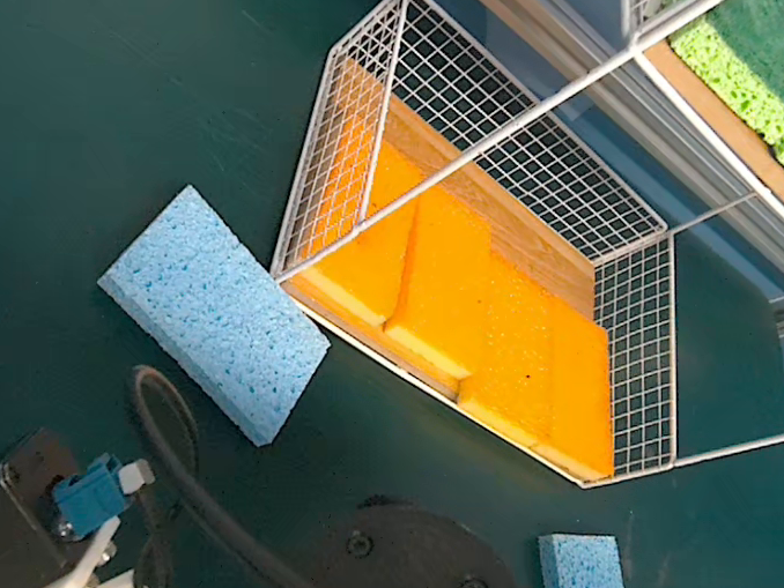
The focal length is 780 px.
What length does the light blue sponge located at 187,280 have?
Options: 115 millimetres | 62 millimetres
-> 115 millimetres
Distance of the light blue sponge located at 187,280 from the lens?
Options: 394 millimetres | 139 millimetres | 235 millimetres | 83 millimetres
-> 394 millimetres
